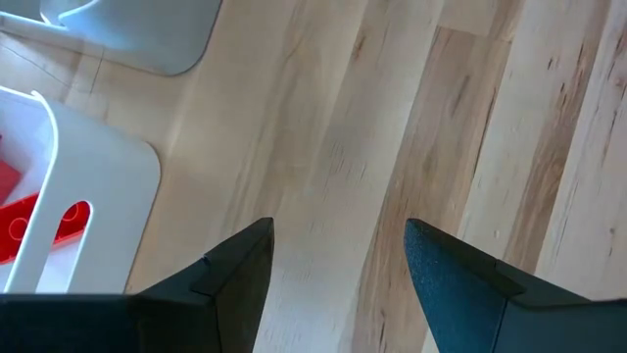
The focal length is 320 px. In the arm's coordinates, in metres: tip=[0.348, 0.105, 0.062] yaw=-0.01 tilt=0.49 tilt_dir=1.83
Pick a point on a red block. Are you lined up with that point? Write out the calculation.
Red block: pixel (16, 212)
Where the gripper would land: (352, 228)
Error right in the image ≈ -0.191 m
Error up in the image ≈ 0.008 m
Image right, in the arm's axes = (cos(yaw), sin(yaw)) = (cos(-0.01), sin(-0.01)) = (1.000, -0.010)
Image up, in the arm's axes = (-sin(yaw), cos(yaw)) = (0.010, 1.000)
Move = error right × image right + error up × image up = -0.191 × (1.000, -0.010) + 0.008 × (0.010, 1.000) = (-0.191, 0.010) m
New position = tip + move = (0.348, 0.105) + (-0.191, 0.010) = (0.157, 0.115) m
Distance to move = √((-0.191)² + 0.010²) = 0.191 m
Lined up (within 0.02 m)? 0.191 ≥ 0.02, so no
